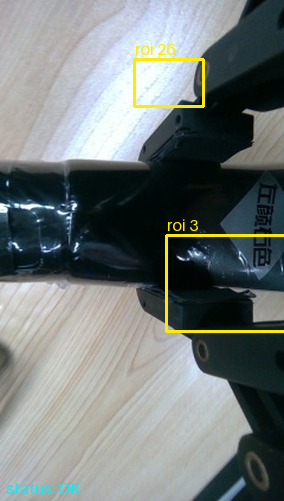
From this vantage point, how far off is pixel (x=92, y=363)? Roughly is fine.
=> 17 cm
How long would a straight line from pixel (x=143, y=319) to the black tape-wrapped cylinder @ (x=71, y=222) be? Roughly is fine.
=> 11 cm
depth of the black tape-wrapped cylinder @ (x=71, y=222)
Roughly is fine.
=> 7 cm
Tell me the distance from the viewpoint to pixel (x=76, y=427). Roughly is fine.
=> 18 cm
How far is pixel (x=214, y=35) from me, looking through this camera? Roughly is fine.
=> 14 cm
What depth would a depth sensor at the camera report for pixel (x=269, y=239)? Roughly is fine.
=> 8 cm
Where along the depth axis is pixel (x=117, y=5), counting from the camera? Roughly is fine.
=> 13 cm
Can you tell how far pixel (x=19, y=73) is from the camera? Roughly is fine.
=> 14 cm
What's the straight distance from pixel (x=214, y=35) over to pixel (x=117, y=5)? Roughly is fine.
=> 5 cm
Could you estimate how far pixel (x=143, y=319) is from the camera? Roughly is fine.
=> 17 cm
